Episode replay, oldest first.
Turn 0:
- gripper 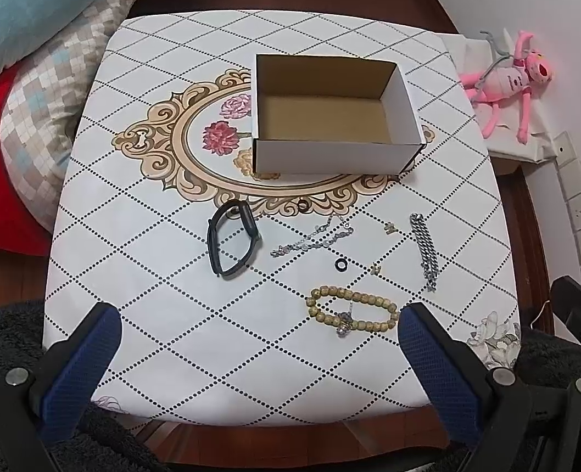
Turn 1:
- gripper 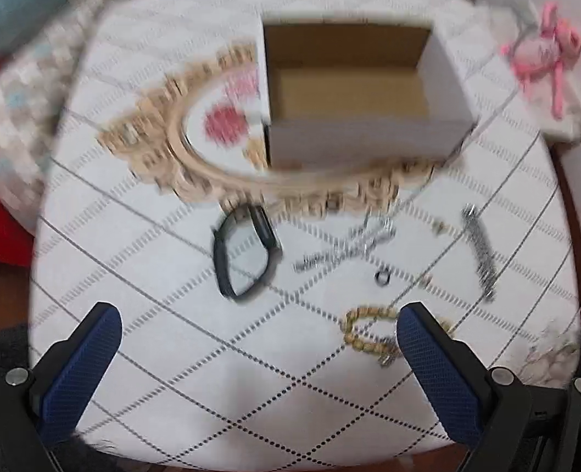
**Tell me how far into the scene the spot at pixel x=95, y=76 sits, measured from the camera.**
around 311 mm

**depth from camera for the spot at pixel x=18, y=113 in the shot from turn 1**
around 279 mm

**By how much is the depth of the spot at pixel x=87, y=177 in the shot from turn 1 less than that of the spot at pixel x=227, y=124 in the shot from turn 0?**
96 mm

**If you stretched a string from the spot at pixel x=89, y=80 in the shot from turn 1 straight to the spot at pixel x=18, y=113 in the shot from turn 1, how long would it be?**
around 99 mm

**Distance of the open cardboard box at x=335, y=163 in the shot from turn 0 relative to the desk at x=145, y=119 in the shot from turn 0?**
around 233 mm

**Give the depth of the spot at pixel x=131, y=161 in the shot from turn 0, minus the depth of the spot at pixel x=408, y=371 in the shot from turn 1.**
99 mm

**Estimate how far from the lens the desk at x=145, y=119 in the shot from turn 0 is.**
around 365 mm

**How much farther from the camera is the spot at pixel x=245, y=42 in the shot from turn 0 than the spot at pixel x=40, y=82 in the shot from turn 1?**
116 mm

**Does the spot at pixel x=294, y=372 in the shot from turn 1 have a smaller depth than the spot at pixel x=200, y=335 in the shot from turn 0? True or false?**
true

